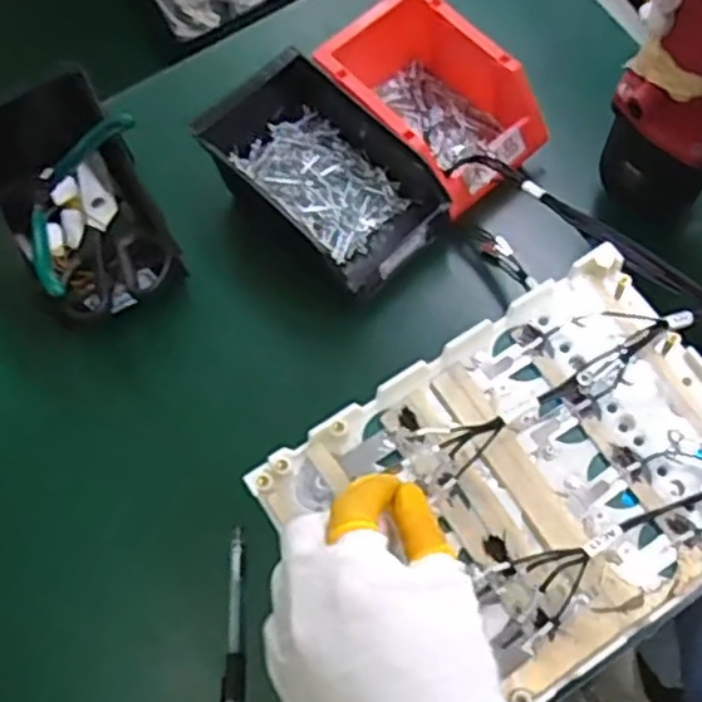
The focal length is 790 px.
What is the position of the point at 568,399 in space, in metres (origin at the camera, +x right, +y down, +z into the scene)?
(0.116, 0.026, 0.409)

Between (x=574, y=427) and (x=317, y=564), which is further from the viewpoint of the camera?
(x=574, y=427)

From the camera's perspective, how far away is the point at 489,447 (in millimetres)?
406

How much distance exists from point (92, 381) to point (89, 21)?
139.5cm

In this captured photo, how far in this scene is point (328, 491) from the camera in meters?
0.415

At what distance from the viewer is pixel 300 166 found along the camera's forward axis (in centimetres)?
66.0

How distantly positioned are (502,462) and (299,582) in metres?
0.131

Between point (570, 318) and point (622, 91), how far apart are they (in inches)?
7.06

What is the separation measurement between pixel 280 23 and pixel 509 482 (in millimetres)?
533

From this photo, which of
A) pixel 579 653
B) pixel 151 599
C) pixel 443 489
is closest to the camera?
pixel 579 653

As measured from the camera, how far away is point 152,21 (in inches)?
73.30

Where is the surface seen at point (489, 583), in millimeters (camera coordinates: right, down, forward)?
(69, 116, 381)

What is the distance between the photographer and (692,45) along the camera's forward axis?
46.6cm

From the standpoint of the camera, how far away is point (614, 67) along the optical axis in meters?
0.702

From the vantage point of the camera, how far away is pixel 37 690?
551mm

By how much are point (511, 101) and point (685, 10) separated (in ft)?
0.648

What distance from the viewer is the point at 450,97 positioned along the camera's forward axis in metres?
0.685

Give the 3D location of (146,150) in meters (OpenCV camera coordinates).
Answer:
(-0.168, -0.167, 0.720)

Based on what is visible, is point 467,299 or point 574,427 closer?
point 574,427

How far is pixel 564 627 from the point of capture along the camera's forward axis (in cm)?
36.7

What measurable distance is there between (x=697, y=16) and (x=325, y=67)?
0.931 feet

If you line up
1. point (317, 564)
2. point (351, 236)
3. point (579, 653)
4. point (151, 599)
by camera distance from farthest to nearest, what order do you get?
point (351, 236)
point (151, 599)
point (579, 653)
point (317, 564)

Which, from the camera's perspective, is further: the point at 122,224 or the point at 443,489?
the point at 122,224
